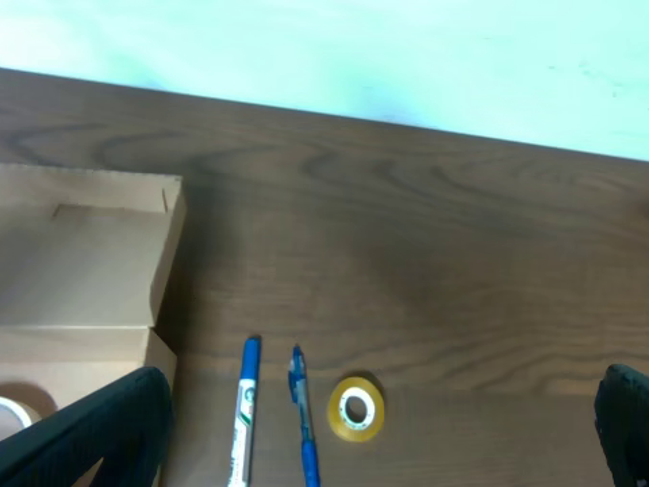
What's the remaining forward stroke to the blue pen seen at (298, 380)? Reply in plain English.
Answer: Around 10 inches to go.
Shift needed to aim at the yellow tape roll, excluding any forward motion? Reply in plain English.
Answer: Approximately 1 inch left and 10 inches down.
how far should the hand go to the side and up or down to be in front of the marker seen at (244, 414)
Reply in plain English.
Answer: The move is 5 inches left and 9 inches down.
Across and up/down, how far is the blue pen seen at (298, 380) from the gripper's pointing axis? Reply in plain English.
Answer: The in-plane displacement from the gripper axis to the blue pen seen at (298, 380) amounts to 3 inches left and 9 inches down.
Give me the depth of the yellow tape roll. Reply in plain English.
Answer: Somewhere near 16 inches.
